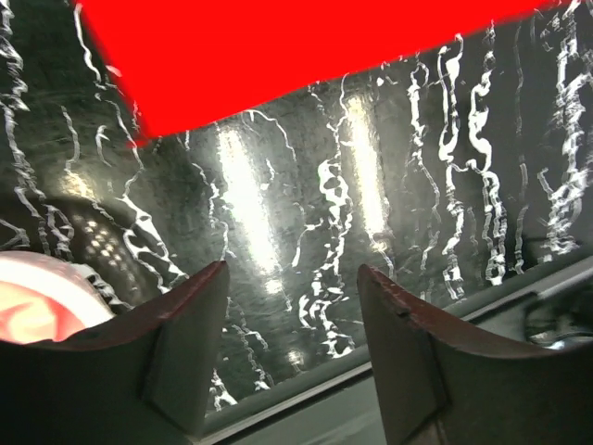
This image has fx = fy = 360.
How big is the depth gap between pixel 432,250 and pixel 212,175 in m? 0.099 m
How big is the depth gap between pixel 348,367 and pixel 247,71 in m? 0.119 m
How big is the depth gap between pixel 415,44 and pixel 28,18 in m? 0.087 m
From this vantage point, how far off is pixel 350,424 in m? 0.404 m
